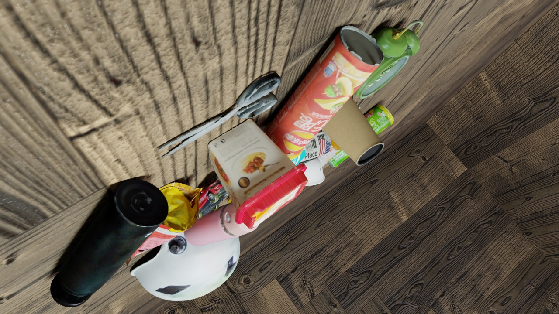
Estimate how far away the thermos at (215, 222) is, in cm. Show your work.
Opposite edges: (183, 234), (255, 228)
True size across the view ≈ 14.0 cm
Apparent size = √((255 − 183)² + (234 − 228)²) = 72 px
Focal length ≈ 400 px
Depth = focal length × true size ÷ apparent size = 400 × 14.0 ÷ 72 = 77.8 cm
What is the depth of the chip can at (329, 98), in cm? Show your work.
Opposite edges: (368, 34), (281, 149)
True size across the view ≈ 21.0 cm
Apparent size = √((368 − 281)² + (149 − 34)²) = 144 px
Depth = focal length × true size ÷ apparent size = 400 × 21.0 ÷ 144 = 58.3 cm
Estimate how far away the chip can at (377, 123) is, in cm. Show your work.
Opposite edges: (327, 163), (391, 114)
True size across the view ≈ 23.0 cm
Apparent size = √((391 − 327)² + (163 − 114)²) = 81 px
Depth = focal length × true size ÷ apparent size = 400 × 23.0 ÷ 81 = 113.6 cm
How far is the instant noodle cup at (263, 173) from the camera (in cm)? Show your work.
Opposite edges: (221, 134), (278, 210)
True size across the view ≈ 13.9 cm
Apparent size = √((278 − 221)² + (210 − 134)²) = 95 px
Depth = focal length × true size ÷ apparent size = 400 × 13.9 ÷ 95 = 58.5 cm
